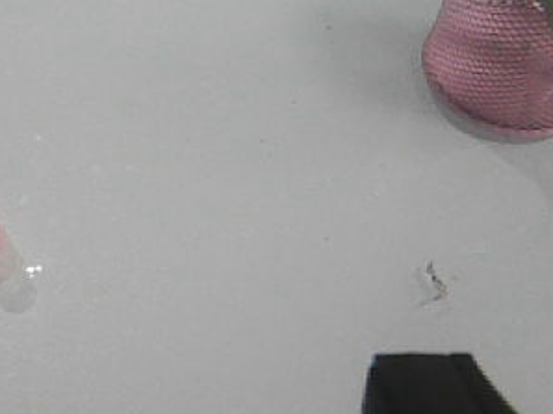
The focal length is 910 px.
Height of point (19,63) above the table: 0mm
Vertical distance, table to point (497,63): 37mm
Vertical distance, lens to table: 331mm
